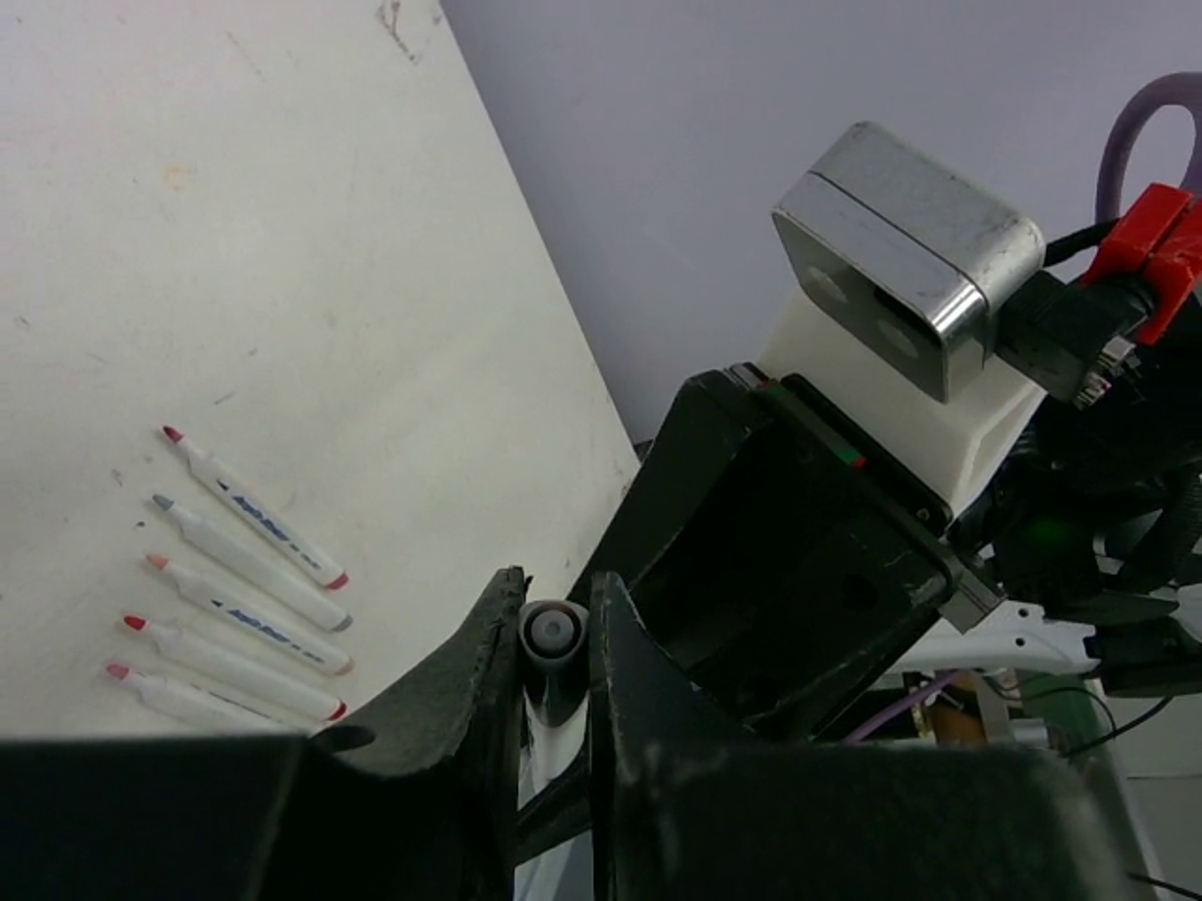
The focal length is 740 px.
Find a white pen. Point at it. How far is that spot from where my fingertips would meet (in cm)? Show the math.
Where the fingertips would meet: pixel (572, 577), depth ≈ 14.8 cm
White pen: pixel (207, 468), depth ≈ 32.0 cm
Forward = object depth - fingertip depth = 32.0 - 14.8 = 17.2 cm
Right of the fingertips ≈ -17.0 cm
Down from the fingertips ≈ -1.9 cm
Straight-line distance = sqrt(forward^2 + right^2 + down^2) = sqrt(17.2^2 + (-17.0)^2 + (-1.9)^2) = 24.3 cm
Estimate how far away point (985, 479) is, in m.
0.157
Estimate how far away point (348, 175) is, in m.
0.452
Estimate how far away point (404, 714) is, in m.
0.079
